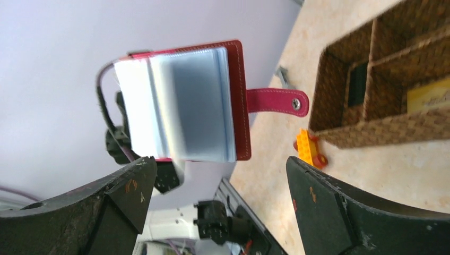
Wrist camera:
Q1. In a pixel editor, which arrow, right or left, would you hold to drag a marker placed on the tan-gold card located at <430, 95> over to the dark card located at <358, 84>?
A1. Left.

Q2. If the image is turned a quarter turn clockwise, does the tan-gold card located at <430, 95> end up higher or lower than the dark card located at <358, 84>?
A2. Lower.

